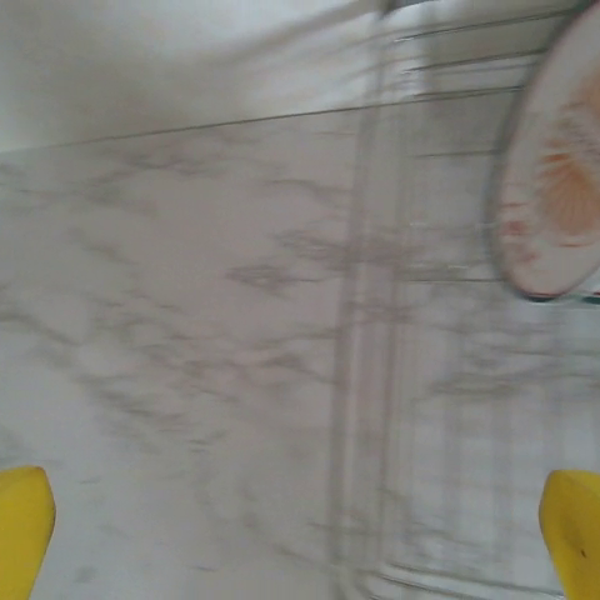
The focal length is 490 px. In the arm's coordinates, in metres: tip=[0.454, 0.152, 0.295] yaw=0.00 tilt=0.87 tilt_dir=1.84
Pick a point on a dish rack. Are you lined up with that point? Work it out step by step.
Dish rack: at (475, 390)
Going straight down, the gripper lands at: (418, 505)
Gap right in the image ≈ 0.047 m
Gap up in the image ≈ 0.077 m
Image right, in the arm's axes = (cos(yaw), sin(yaw)) = (cos(0.00), sin(0.00)) = (1.000, 0.000)
Image up, in the arm's axes = (-sin(yaw), cos(yaw)) = (0.000, 1.000)
Move = gap right * image right + gap up * image up = 0.047 * (1.000, 0.000) + 0.077 * (0.000, 1.000) = (0.047, 0.077) m
New position = tip + move = (0.454, 0.152) + (0.047, 0.077) = (0.501, 0.229) m
Distance to move = sqrt(0.047^2 + 0.077^2) = 0.090 m
Lined up (within 0.02 m)? 0.090 >= 0.02, so no
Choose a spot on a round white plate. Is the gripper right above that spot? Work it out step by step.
Round white plate: at (591, 175)
Going straight down, the gripper lands at: (418, 505)
Gap right in the image ≈ 0.122 m
Gap up in the image ≈ 0.174 m
Image right, in the arm's axes = (cos(yaw), sin(yaw)) = (cos(0.00), sin(0.00)) = (1.000, 0.000)
Image up, in the arm's axes = (-sin(yaw), cos(yaw)) = (0.000, 1.000)
Move = gap right * image right + gap up * image up = 0.122 * (1.000, 0.000) + 0.174 * (0.000, 1.000) = (0.122, 0.174) m
New position = tip + move = (0.454, 0.152) + (0.122, 0.174) = (0.576, 0.326) m
Distance to move = sqrt(0.122^2 + 0.174^2) = 0.213 m
Lined up (within 0.02 m)? 0.213 >= 0.02, so no
